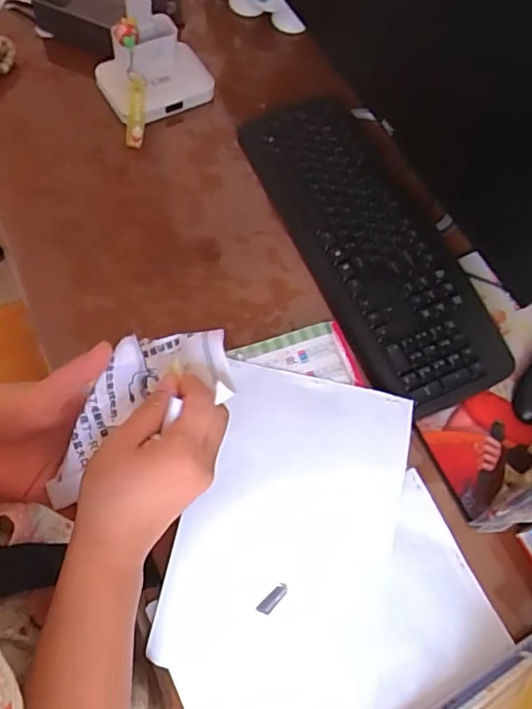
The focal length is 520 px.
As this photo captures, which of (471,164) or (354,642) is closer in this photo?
(354,642)

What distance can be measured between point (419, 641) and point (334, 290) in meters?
0.375

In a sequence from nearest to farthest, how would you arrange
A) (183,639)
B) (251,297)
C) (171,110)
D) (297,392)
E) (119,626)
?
(119,626) < (183,639) < (297,392) < (251,297) < (171,110)

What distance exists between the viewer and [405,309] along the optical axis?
0.601 meters

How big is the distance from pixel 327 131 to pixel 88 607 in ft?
2.025

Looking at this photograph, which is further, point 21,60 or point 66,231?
point 21,60

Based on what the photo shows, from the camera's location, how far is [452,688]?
18.84 inches

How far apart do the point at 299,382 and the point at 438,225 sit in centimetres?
29.7

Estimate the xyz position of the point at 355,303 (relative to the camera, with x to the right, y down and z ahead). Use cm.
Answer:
(10.3, -5.9, 60.6)

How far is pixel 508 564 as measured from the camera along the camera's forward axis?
0.542m

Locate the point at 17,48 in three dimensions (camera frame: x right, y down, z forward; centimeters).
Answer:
(-35.3, -43.5, 74.2)

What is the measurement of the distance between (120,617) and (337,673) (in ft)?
0.922

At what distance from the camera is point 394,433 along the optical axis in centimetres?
55.0

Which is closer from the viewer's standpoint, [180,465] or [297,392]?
[180,465]

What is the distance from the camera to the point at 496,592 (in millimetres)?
524

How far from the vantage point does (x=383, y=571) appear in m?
0.517

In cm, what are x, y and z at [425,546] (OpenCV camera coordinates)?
(16.2, 19.5, 53.1)

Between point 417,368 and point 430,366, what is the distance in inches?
0.60

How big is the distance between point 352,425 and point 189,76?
53.4cm

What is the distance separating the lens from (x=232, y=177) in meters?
0.694

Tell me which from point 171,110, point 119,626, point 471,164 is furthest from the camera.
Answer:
point 471,164

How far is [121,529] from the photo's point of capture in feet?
1.000

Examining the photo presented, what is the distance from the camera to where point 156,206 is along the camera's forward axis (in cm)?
65.8
